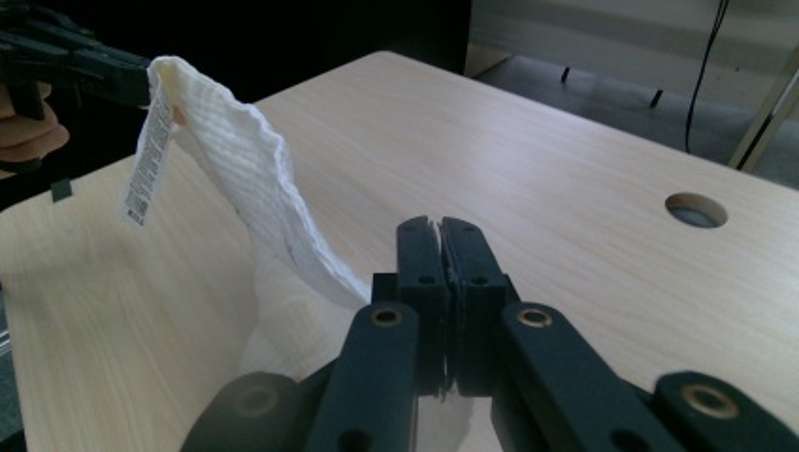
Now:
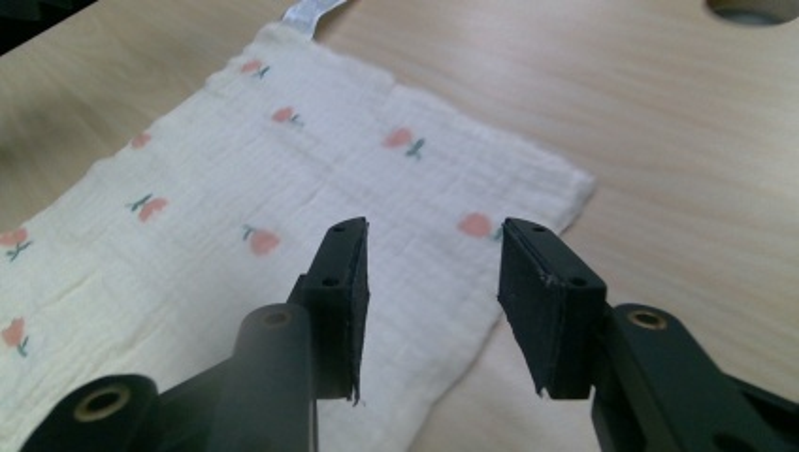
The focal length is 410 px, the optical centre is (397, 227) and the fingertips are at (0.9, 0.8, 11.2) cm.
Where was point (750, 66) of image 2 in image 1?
[692, 254]
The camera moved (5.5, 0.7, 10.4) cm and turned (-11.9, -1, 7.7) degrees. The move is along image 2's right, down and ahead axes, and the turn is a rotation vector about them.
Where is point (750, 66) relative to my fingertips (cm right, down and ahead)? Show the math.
In image 1: (692, 254)
Lens distortion: small
Corrected for the turn = (692, 254) rotated by (11.9, 1, -7.7) degrees = (704, 127)
Parallax in y = 127 − 66 = 61 px
Pixels from centre = 127 − 227 = -100 px
Depth = (focal length × move down − pixels from centre × move ahead) ÷ parallax = (410 × 0.7 − (-100) × 10.4) ÷ 61 = (287 − (-1040)) ÷ 61 = 1327 ÷ 61 = 21.8 cm
Right of the camera = (x − centre x) × depth ÷ focal length = (750 − 397) × 21.8 ÷ 410 = 18.8 cm
Down from the camera = (y − centre y) × depth ÷ focal length = (66 − 227) × 21.8 ÷ 410 = -8.6 cm
From the fingertips = (right, down, depth) − fingertips = (18.8, -8.6, 21.8) − (0.9, 0.8, 11.2) = (17.9, -9.4, 10.6) cm
Between the fingers? no
